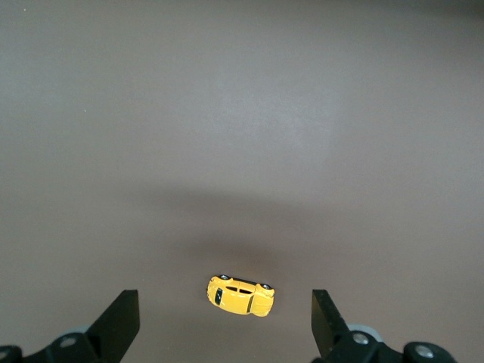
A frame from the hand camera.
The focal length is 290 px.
the car approach depth from the jaw tips: 26.5 cm
TCP lateral offset to the car: right 0.5 cm
